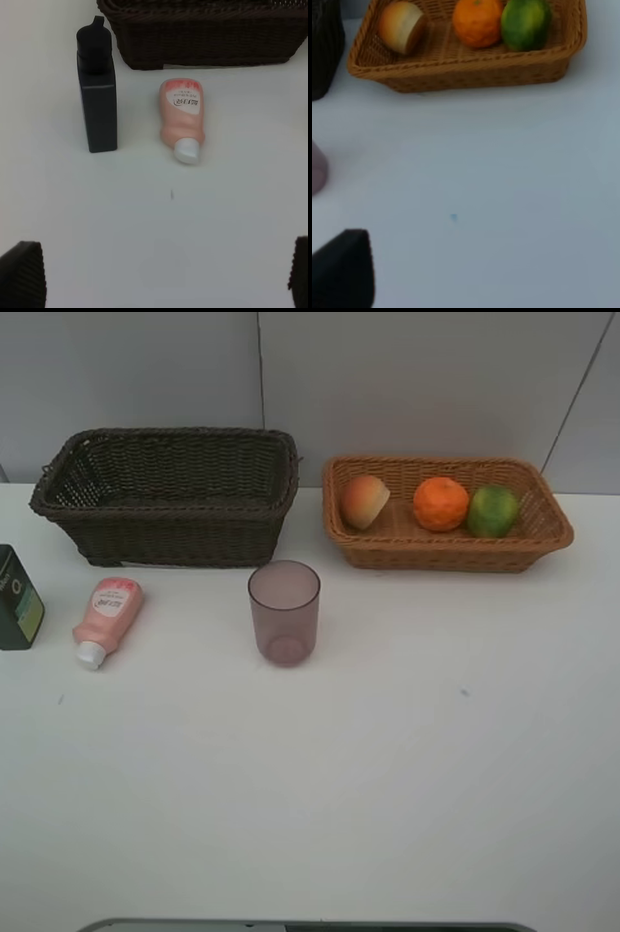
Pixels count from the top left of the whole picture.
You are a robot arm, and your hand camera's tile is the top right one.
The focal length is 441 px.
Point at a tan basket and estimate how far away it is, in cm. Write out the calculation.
Position in the image: (470, 73)
Edges: (352, 43), (586, 18)
Size in pixels = sqrt((586 - 352)**2 + (43 - 18)**2) = 235 px
Physical size ~ 30.8 cm
Distance from the camera = focal length * physical size / size in pixels = 441 * 30.8 / 235 = 57.8 cm
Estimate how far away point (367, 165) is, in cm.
53.0
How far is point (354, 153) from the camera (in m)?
0.55
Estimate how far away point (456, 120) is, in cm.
55.5
